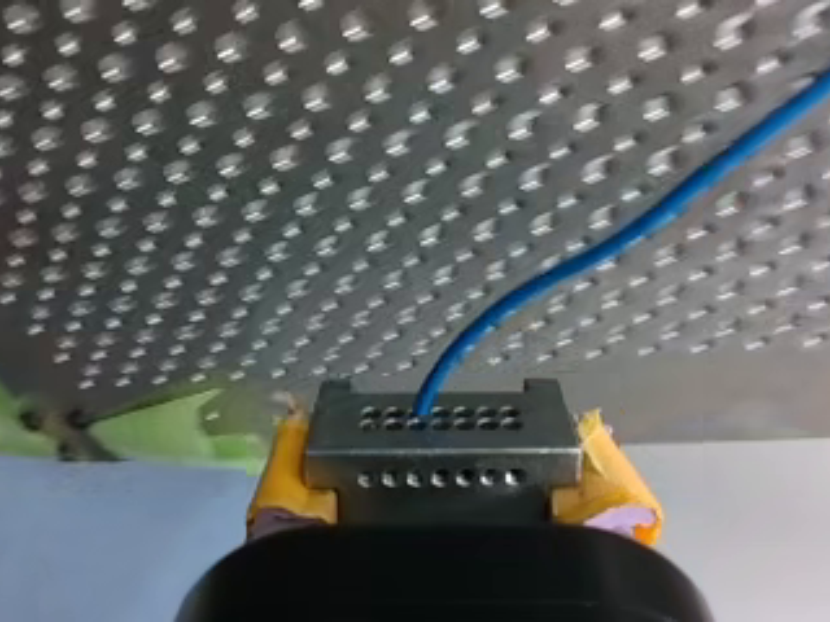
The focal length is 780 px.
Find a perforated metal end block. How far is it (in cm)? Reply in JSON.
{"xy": [462, 465], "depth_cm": 11.5}
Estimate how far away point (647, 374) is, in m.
0.324
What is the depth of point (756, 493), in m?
0.394
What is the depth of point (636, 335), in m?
0.306
